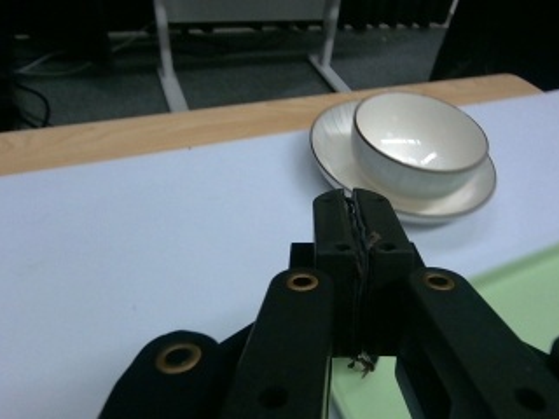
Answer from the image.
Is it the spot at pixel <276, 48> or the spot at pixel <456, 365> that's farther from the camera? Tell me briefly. It would be the spot at pixel <276, 48>.
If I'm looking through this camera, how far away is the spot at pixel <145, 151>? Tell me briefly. It's 40.2cm away.
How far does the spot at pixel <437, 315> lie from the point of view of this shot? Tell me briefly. Estimated at 6.3cm.
